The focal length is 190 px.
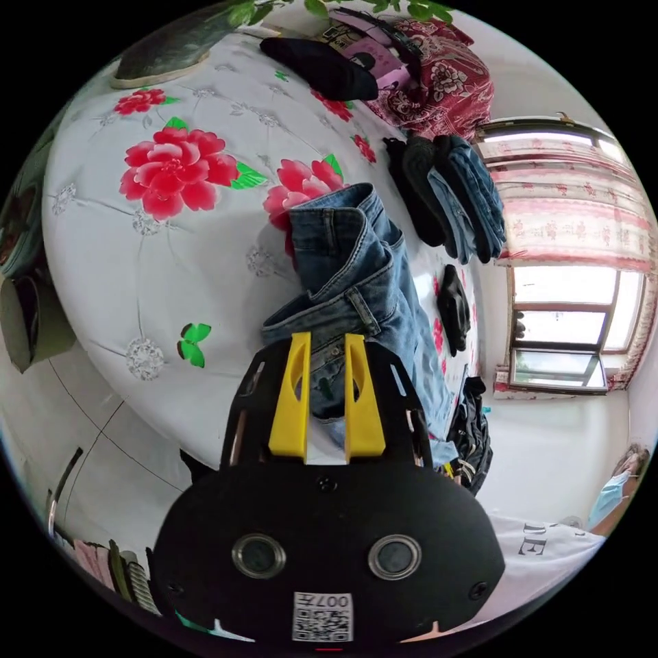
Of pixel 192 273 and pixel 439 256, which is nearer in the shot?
pixel 192 273

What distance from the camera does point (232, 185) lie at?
164 millimetres

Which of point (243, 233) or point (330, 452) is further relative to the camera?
point (330, 452)

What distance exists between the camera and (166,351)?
13.2 cm

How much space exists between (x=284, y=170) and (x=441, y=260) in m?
0.749

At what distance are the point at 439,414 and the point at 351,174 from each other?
0.871 metres

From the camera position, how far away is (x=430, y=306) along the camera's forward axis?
582 millimetres

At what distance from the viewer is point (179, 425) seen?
13.8 cm

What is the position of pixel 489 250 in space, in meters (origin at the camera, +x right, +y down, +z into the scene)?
(0.473, -0.247, 0.425)

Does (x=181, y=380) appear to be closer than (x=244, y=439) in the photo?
No

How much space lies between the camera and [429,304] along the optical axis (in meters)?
0.572

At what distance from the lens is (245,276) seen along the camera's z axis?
186mm

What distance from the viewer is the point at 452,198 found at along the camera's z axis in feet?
1.184

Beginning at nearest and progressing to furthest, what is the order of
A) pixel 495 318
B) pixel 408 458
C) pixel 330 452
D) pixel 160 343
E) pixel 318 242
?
pixel 408 458 → pixel 160 343 → pixel 318 242 → pixel 330 452 → pixel 495 318

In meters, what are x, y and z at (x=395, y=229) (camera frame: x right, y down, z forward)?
(0.126, -0.202, 0.332)

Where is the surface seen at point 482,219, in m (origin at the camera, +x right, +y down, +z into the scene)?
(0.410, -0.306, 0.364)

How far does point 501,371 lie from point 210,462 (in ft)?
10.408

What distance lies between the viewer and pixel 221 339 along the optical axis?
0.554 feet

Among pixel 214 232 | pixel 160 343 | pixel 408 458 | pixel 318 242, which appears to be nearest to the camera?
pixel 408 458

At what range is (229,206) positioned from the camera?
0.166 metres

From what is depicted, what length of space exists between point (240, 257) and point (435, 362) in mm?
611

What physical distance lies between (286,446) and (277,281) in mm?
188

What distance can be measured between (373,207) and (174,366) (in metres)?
0.357
